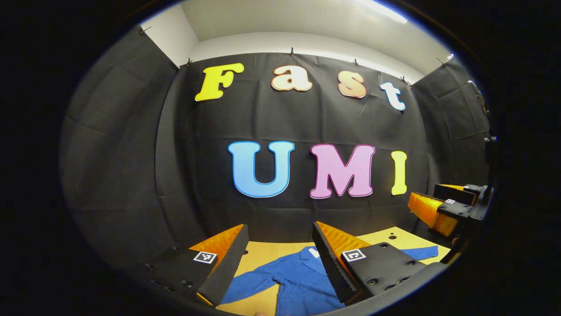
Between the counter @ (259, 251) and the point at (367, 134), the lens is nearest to the counter @ (259, 251).
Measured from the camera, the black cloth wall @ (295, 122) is 73 centimeters away.
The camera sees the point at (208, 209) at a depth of 71 centimeters.
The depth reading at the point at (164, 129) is 64 centimeters.
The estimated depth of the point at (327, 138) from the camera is 72 centimeters.
